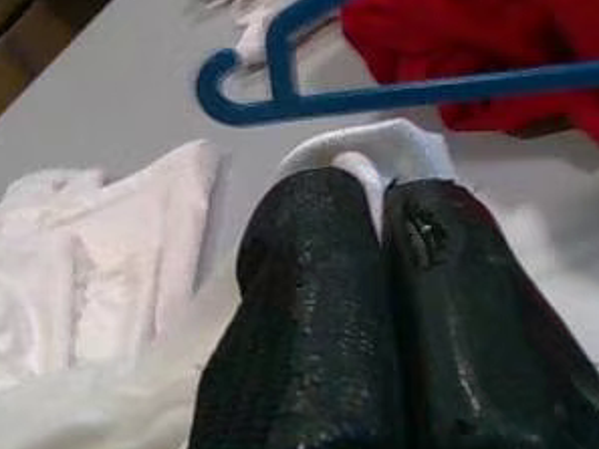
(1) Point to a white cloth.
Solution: (347, 150)
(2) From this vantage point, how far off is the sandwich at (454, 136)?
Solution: I can't answer that: there isn't a sandwich in the photo.
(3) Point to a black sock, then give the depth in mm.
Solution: I can't tell, because I don't see any black sock.
